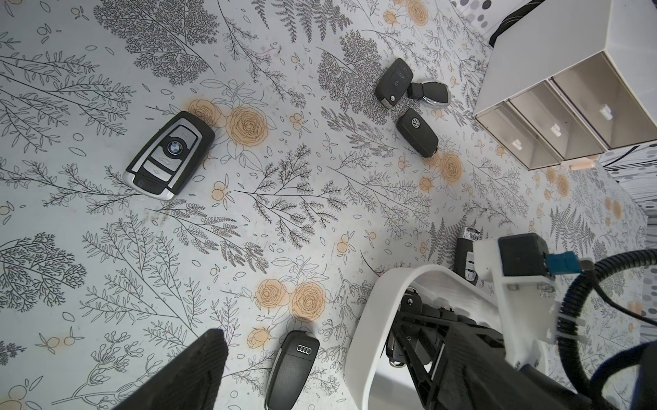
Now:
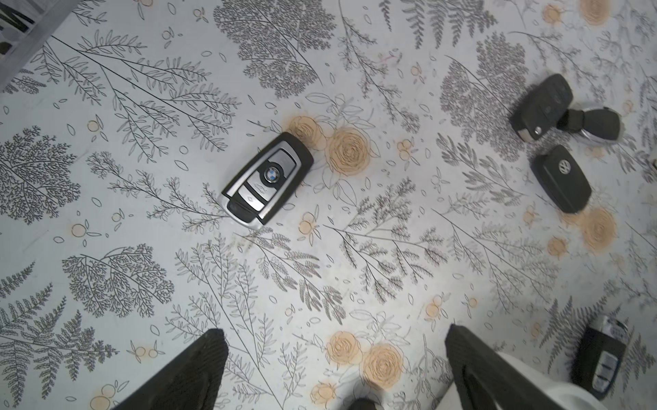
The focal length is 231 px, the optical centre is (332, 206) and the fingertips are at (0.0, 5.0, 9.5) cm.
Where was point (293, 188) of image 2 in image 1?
[200, 160]
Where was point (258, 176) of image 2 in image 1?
[162, 150]
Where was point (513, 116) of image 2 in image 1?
[376, 90]
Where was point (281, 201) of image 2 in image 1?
[189, 171]
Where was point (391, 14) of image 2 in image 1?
[267, 15]
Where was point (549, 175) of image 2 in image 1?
[406, 130]
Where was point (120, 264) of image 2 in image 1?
[15, 257]
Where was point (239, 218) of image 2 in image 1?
[148, 191]
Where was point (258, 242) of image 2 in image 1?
[173, 213]
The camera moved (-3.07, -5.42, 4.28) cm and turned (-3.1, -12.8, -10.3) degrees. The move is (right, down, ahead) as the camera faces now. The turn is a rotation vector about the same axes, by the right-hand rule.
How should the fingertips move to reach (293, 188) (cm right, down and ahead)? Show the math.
In image 1: (200, 160)
Lens distortion: small
With the camera's turn undone = (200, 160) rotated by (3.1, 12.8, 10.3) degrees = (270, 135)
Parallax in y = 135 - 188 = -53 px
Pixels from centre = 135 - 206 = -71 px
Depth = (focal length * move down - pixels from centre * move ahead) / parallax = (231 * (-5.42) - (-71) * 4.28) / (-53) = (-1252.02 - (-303.88)) / (-53) = -948.14 / (-53) = 17.9 cm
Right of the camera = (x - centre x) * depth / focal length = (293 - 332) * 17.9 / 231 = -3.0 cm
Down from the camera = (y - centre y) * depth / focal length = (188 - 206) * 17.9 / 231 = -1.4 cm
Offset = (right, down, depth) - fingertips = (-3.0, -1.4, 17.9) - (0.0, 5.0, 9.5) = (-3.0, -6.4, 8.4) cm
Between the fingers? no
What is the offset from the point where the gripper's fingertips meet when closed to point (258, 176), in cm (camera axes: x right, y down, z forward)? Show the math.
In image 1: (162, 150)
Lens distortion: small
With the camera's turn undone = (162, 150) rotated by (3.1, 12.8, 10.3) degrees = (241, 122)
Parallax in y = 122 - 176 = -54 px
Pixels from centre = 122 - 206 = -84 px
Depth = (focal length * move down - pixels from centre * move ahead) / parallax = (231 * (-5.42) - (-84) * 4.28) / (-54) = (-1252.02 - (-359.52)) / (-54) = -892.5 / (-54) = 16.5 cm
Right of the camera: about -5.2 cm
Down from the camera: about -2.0 cm
Offset = (right, down, depth) - fingertips = (-5.2, -2.0, 16.5) - (0.0, 5.0, 9.5) = (-5.2, -7.0, 7.0) cm
Between the fingers? no
